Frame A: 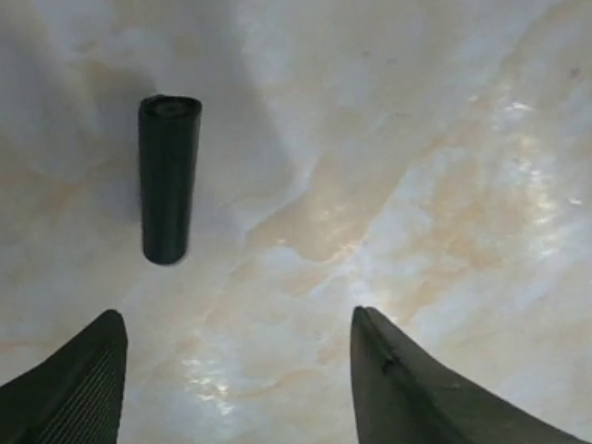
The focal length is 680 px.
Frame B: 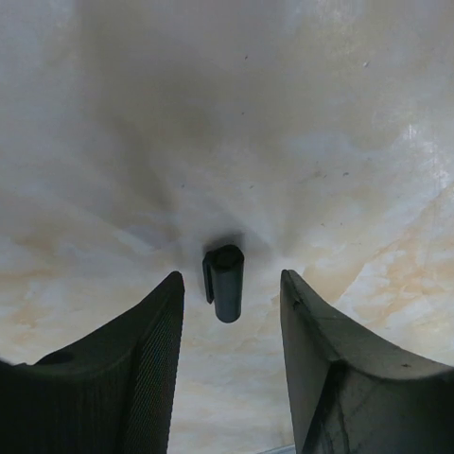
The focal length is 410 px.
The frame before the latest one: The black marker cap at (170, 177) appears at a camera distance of 14 cm.
